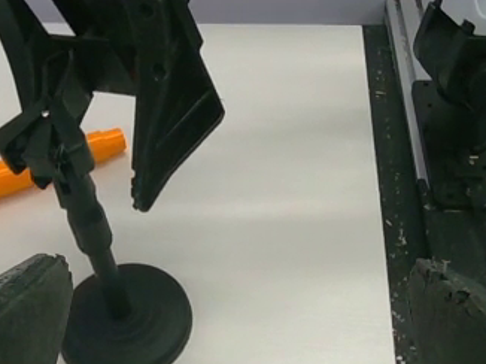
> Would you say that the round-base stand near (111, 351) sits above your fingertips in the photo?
No
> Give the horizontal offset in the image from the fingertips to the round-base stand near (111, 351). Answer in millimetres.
103 millimetres left
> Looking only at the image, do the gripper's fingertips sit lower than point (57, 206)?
Yes
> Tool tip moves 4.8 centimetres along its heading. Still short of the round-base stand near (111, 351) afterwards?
Yes
